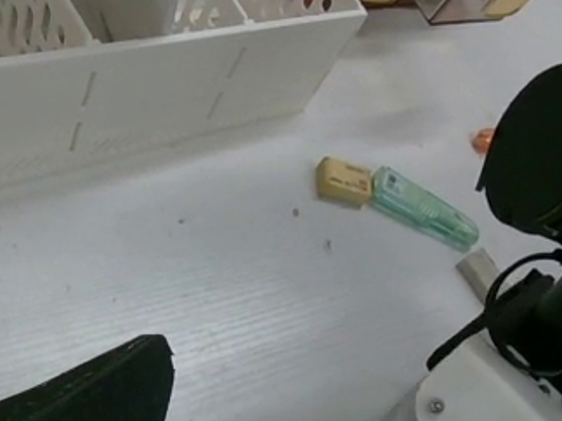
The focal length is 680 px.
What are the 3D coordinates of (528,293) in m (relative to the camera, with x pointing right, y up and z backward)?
(0.112, -0.037, -0.295)

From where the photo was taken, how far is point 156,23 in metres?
0.32

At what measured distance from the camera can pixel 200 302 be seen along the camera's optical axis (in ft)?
1.17

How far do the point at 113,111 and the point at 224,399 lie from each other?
14.7cm

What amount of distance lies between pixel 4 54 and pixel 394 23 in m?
0.30

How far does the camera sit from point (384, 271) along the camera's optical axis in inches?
16.37

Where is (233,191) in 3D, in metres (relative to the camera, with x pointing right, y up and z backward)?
(-0.026, 0.010, -0.402)

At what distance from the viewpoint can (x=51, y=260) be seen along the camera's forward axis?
0.34 metres

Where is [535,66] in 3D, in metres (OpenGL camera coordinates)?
(0.235, 0.134, -0.613)

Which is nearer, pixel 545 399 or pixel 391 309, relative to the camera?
pixel 545 399

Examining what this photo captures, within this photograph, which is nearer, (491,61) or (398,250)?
(398,250)

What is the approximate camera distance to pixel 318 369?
1.188 feet

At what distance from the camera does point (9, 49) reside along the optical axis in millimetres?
368

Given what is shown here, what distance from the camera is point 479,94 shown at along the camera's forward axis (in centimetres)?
55.3

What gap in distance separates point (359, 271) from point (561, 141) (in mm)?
214

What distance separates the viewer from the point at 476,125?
53.0 cm

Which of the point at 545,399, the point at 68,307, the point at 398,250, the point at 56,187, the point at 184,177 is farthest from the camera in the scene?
the point at 398,250

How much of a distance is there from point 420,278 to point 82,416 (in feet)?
1.10

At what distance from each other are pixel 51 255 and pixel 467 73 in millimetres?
367

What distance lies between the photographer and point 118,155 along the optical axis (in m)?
0.38

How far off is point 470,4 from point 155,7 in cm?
20.3

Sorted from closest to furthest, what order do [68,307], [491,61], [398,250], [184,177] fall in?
[68,307]
[184,177]
[398,250]
[491,61]

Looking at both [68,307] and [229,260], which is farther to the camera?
[229,260]
